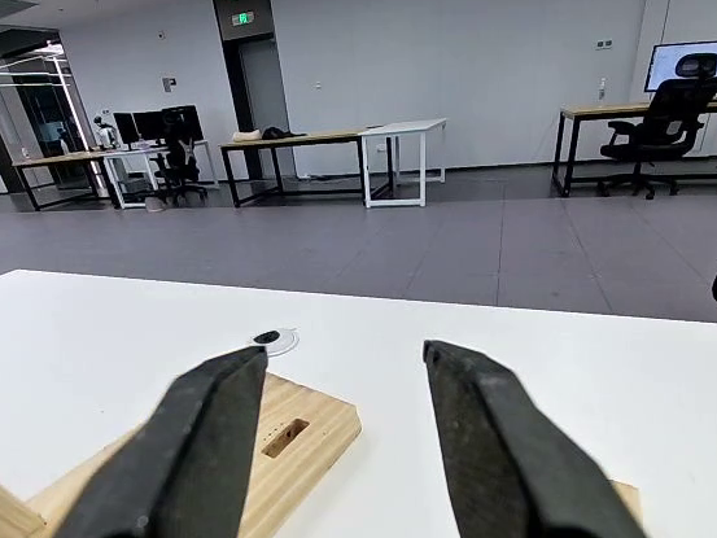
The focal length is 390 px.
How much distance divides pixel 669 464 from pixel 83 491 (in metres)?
0.312

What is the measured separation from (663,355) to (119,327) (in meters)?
0.590

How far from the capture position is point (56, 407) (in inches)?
14.26

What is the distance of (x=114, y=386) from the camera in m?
0.383

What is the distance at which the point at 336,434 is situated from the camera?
0.862 ft

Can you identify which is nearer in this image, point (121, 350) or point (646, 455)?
point (646, 455)

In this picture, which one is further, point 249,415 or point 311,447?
point 311,447

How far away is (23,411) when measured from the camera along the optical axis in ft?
1.184

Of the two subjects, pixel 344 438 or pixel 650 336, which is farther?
pixel 650 336

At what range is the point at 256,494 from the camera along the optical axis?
8.49 inches

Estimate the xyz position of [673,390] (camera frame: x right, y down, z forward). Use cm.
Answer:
(24.2, 9.4, 29.4)

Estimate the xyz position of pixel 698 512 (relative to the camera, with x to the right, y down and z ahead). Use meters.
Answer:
(0.192, 0.137, 0.207)

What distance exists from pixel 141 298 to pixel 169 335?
5.48 inches

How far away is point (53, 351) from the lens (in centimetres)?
45.9

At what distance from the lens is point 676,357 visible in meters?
0.329

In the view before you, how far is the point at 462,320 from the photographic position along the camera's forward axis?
42.0 cm

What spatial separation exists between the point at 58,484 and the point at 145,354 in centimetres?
17.4

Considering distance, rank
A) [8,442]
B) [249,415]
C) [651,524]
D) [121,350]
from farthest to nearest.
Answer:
[121,350] → [8,442] → [651,524] → [249,415]

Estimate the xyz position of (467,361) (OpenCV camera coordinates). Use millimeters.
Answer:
(22, 19, 77)

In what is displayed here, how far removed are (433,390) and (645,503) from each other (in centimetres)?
22.6

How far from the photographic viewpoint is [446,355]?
8.3 centimetres

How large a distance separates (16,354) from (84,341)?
0.266 ft

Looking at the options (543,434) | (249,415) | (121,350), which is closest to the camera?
(543,434)
